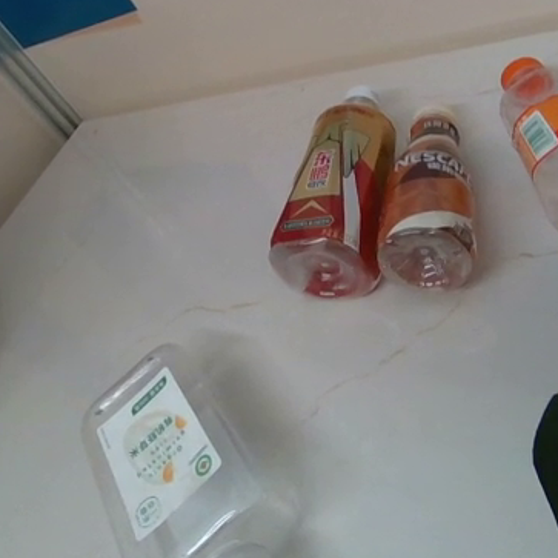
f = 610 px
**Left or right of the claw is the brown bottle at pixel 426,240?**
right

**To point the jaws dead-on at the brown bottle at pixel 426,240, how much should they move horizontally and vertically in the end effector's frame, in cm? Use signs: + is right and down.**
(10.6, 10.2)

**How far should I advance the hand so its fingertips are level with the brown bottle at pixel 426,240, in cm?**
22.9

